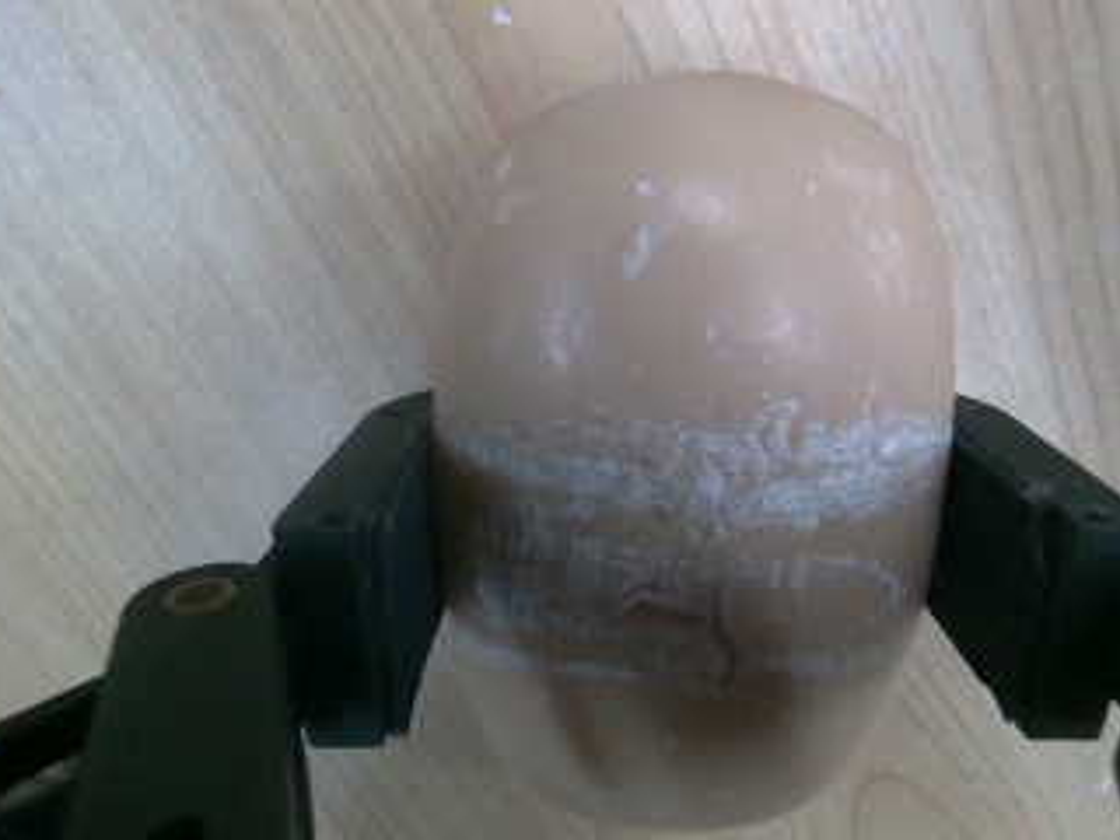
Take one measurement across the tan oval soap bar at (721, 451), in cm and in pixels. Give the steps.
Real span ≈ 4.8 cm
Edges: (439, 451), (946, 451)
Span in the image = 946 - 439 = 507 px
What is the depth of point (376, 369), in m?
0.103
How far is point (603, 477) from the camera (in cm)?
6.4
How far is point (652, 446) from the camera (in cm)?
6.2
